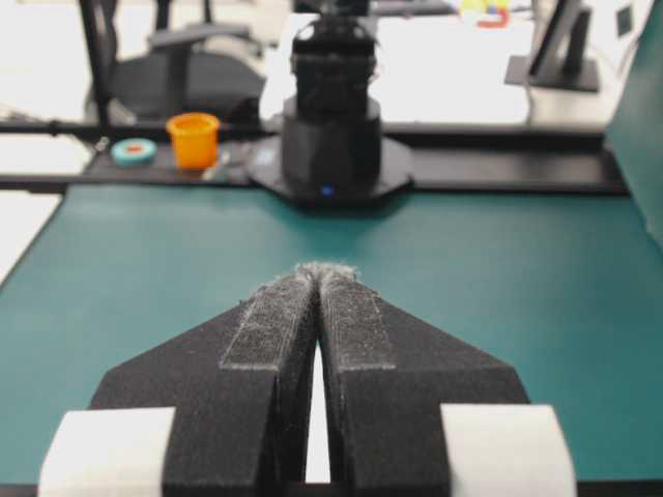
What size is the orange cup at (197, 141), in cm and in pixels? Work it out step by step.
Real size ≈ 5.2 cm
Edge pixels: (171, 141), (217, 141)
Size in pixels = 217 - 171 = 46 px
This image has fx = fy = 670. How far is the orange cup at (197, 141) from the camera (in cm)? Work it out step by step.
Distance = focal length · real size / size in pixels = 670 · 5.2 / 46 = 75.7 cm
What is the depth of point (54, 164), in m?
0.821
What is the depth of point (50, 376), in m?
0.526
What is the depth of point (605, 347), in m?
0.559
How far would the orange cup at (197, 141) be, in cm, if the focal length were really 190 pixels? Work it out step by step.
Distance = focal length · real size / size in pixels = 190 · 5.2 / 46 = 21.5 cm
